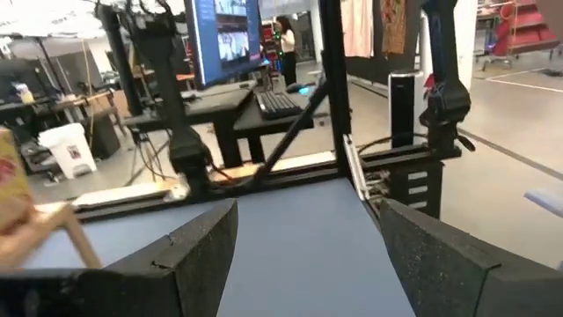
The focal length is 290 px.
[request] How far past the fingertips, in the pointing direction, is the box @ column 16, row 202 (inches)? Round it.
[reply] roughly 9 inches
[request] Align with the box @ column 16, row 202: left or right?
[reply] left
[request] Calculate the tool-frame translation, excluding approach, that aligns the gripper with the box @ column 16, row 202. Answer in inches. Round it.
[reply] 14 inches to the left, 5 inches down
